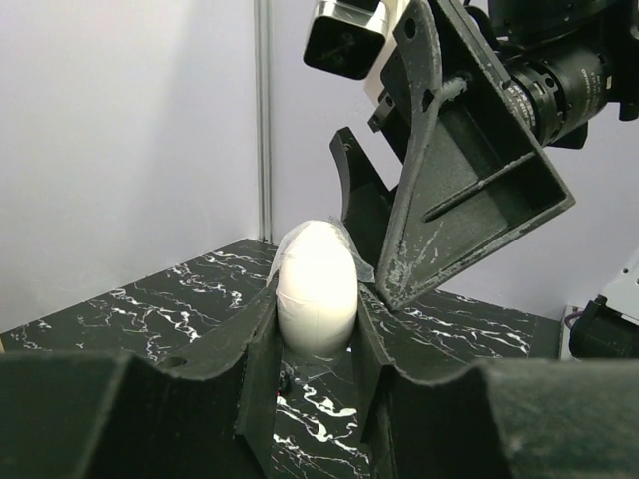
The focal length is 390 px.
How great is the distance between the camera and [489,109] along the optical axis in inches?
5.97

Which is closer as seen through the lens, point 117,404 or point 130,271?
point 117,404

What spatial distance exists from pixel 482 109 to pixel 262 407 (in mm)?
136

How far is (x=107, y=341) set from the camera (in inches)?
23.34

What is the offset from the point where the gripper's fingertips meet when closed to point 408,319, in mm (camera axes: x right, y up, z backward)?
(154, -114, -526)

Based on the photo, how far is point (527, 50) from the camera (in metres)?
0.213

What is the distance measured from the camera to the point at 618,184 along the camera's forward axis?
0.644m

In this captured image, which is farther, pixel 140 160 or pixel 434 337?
pixel 140 160

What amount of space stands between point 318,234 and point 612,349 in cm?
42.9

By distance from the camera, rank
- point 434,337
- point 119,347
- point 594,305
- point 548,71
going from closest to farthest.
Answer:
point 548,71, point 594,305, point 119,347, point 434,337

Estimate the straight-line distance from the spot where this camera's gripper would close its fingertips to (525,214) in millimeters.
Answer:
88

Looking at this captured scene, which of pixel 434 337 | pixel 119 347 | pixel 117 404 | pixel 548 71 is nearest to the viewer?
pixel 117 404

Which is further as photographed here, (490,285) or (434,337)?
(490,285)

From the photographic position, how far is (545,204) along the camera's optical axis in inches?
5.85

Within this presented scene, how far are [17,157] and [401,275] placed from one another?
665 millimetres

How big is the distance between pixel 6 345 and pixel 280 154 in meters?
0.675

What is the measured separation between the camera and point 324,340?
11.4 centimetres

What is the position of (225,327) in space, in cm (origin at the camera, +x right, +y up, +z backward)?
(-2.4, -2.1, -9.9)

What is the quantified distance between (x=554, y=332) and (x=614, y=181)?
0.274 meters

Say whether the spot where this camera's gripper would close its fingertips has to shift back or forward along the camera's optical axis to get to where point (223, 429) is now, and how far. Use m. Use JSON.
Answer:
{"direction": "back", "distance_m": 0.082}

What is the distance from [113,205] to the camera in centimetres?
71.6

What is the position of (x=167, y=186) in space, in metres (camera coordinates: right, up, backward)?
(-0.319, 0.118, -0.805)

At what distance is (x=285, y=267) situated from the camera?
12.0 centimetres

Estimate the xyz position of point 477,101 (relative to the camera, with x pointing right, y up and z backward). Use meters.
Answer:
(0.063, 0.057, -0.154)

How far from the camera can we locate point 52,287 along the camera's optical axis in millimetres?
657

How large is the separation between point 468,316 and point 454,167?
60.3 cm

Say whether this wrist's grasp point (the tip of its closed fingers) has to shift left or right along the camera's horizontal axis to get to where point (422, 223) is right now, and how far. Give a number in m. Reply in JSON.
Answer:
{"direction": "right", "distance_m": 0.039}
